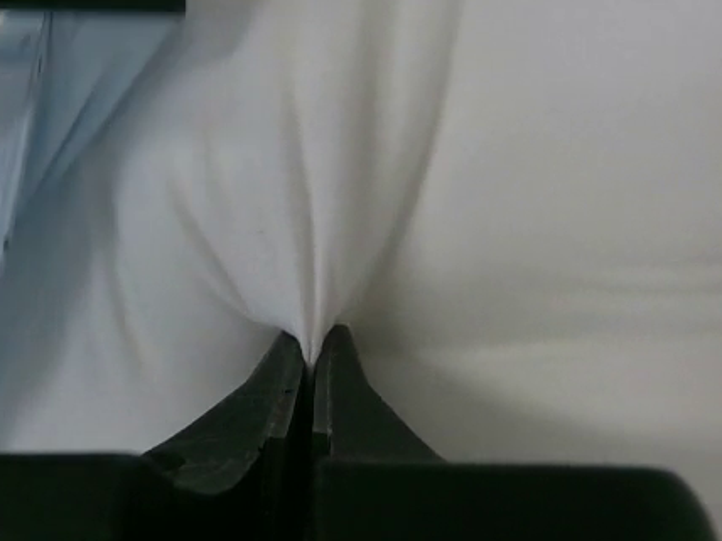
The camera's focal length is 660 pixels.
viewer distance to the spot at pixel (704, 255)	16.9 cm
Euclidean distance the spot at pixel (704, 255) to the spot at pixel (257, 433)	13.2 cm
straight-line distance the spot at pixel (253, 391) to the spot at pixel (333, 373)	1.4 cm
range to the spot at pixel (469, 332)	18.6 cm
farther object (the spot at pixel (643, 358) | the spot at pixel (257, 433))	the spot at pixel (643, 358)
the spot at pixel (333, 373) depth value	11.0 cm
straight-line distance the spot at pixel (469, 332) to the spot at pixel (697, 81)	9.0 cm
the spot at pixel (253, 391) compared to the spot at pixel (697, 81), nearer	the spot at pixel (253, 391)
